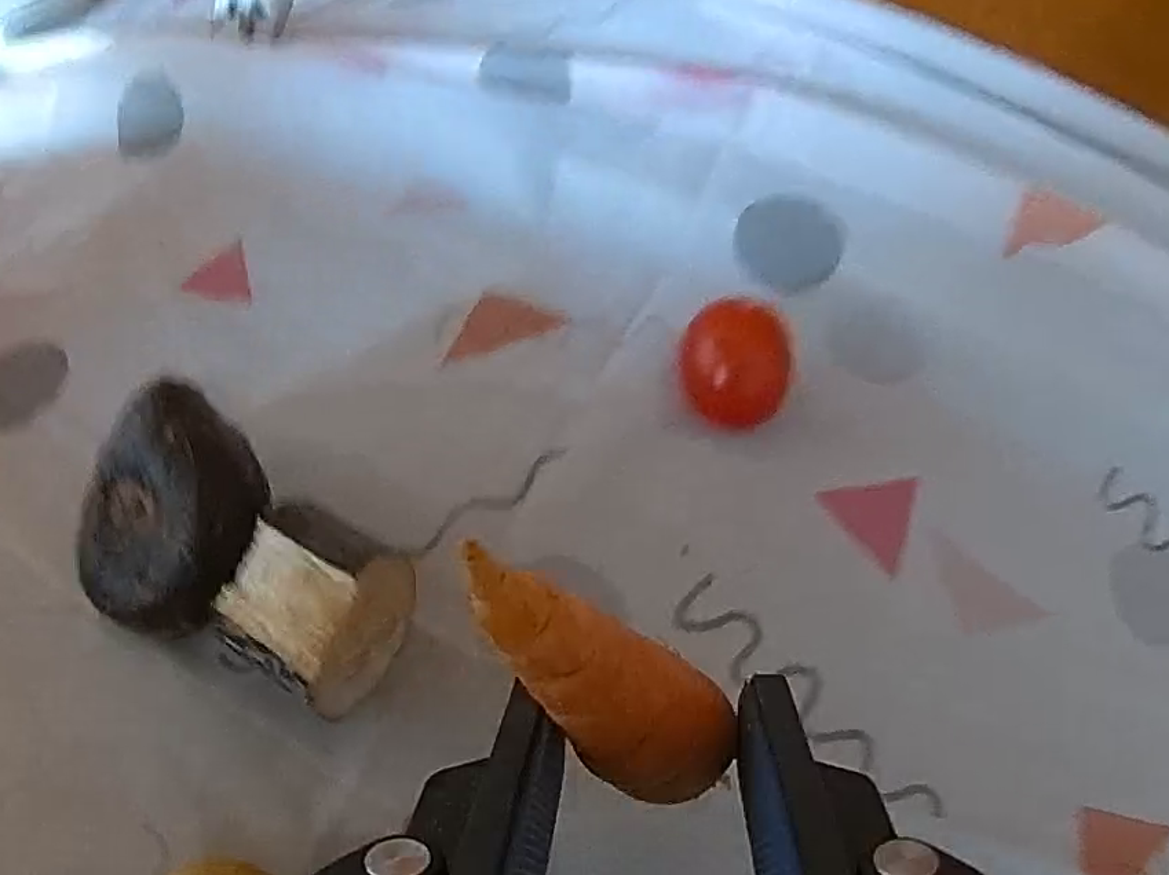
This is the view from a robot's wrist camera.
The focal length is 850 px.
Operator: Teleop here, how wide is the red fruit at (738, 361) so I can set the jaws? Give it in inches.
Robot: About 1.0 in, judging by the image.
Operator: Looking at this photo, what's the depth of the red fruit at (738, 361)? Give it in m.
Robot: About 0.186 m.
